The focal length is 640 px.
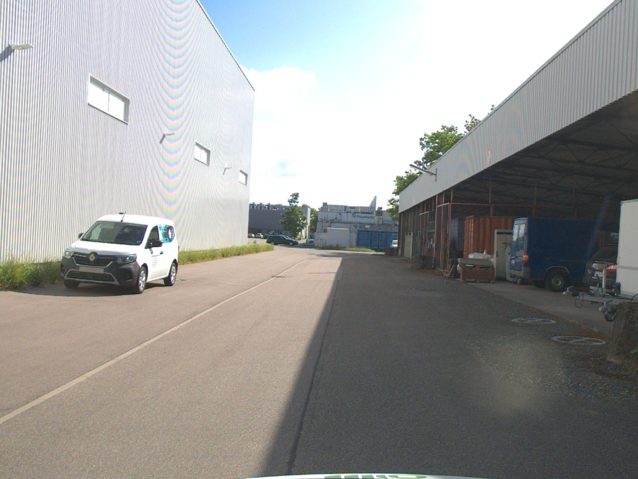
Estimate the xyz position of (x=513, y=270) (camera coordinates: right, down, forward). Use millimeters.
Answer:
(6649, 994, 21774)

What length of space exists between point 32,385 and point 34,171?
1476 centimetres

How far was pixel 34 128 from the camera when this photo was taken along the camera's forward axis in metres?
19.8

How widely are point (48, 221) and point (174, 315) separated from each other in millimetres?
10576

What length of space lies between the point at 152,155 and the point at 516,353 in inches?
1009

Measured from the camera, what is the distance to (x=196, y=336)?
33.2ft

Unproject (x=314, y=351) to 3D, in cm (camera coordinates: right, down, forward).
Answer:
(-7, 146, 881)

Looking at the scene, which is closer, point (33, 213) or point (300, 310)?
point (300, 310)

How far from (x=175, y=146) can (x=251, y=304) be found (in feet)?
73.9

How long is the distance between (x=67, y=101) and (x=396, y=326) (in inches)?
617

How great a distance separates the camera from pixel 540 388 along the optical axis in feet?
22.1

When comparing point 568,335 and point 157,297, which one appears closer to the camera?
point 568,335

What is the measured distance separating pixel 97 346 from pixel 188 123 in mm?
30196

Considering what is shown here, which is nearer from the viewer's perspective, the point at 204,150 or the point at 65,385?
the point at 65,385

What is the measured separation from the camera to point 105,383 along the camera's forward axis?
6856 millimetres

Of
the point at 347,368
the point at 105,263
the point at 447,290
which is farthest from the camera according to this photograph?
the point at 447,290

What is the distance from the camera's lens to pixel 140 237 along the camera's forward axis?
17295 millimetres

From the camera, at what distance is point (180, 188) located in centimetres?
3672

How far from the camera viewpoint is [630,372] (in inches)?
294

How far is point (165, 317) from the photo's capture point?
12.1m

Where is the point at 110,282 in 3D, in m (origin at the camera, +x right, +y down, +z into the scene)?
(-4.70, 0.92, 14.69)

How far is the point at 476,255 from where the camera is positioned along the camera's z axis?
2688 cm

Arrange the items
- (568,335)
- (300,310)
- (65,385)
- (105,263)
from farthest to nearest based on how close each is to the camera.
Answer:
(105,263), (300,310), (568,335), (65,385)
